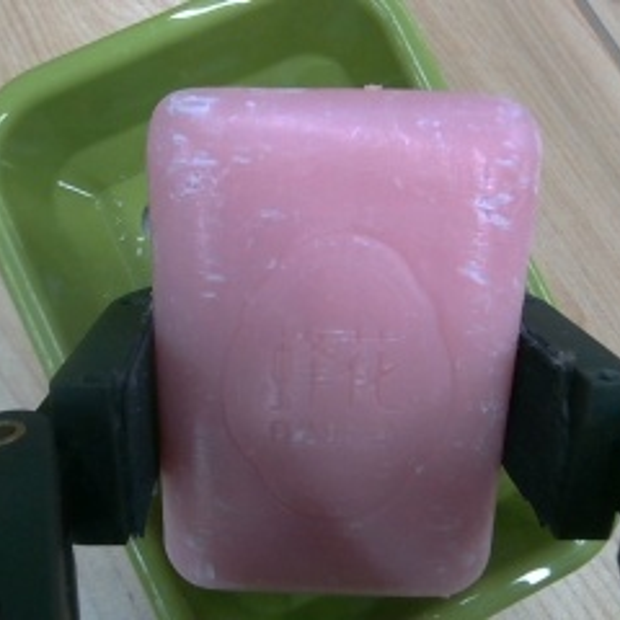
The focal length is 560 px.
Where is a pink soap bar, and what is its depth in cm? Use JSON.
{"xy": [342, 200], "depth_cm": 6.8}
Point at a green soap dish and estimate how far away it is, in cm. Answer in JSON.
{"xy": [52, 158], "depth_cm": 11.7}
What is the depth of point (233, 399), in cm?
7.5
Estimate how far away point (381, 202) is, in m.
0.067
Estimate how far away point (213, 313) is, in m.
0.073
